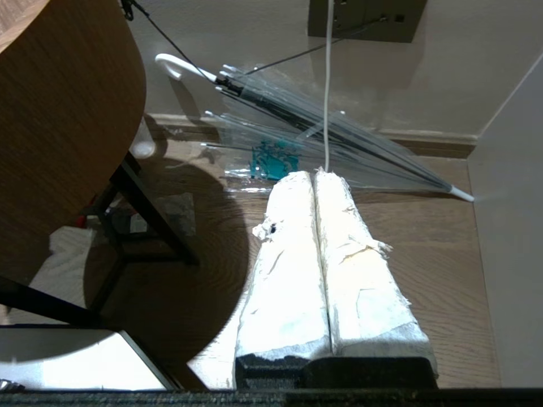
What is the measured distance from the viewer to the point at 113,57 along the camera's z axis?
331 mm

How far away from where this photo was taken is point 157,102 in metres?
0.805

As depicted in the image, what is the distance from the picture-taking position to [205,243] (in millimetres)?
776

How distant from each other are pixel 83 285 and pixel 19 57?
2.091 feet

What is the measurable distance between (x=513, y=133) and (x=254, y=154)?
1.594 feet

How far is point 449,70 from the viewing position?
626mm

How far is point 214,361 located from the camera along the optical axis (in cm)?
70.0

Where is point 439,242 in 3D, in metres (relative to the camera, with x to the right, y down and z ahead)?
(0.342, 0.081, 0.726)

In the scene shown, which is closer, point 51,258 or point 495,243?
point 495,243

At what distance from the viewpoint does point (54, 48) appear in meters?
0.253

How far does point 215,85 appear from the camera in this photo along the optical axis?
702mm

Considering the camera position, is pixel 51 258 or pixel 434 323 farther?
pixel 51 258

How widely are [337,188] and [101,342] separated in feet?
1.509

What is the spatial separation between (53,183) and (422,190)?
69.7 cm

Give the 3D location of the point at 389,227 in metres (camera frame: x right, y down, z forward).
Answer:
(0.245, 0.050, 0.744)

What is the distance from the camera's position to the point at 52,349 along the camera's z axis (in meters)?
0.458

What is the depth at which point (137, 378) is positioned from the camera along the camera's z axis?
44.4 centimetres

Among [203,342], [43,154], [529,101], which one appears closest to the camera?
[43,154]

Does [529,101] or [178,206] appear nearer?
[529,101]

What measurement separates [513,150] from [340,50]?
0.355 meters

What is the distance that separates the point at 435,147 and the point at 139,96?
662 mm

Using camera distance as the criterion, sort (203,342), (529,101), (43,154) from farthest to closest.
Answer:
(203,342) → (529,101) → (43,154)

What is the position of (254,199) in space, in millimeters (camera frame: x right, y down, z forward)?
(-36, -7, 804)
